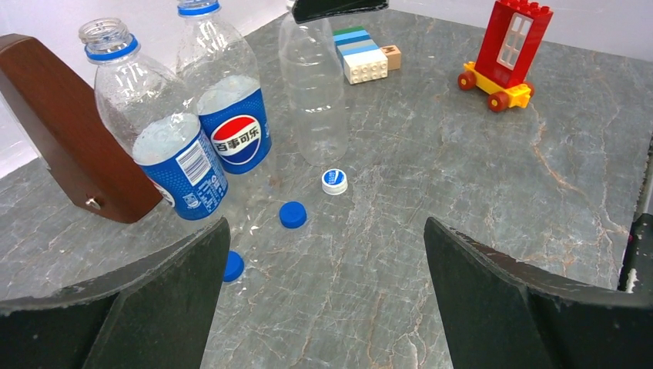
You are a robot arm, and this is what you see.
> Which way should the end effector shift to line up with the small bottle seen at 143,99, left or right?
Left
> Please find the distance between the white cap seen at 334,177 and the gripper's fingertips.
24.9 centimeters
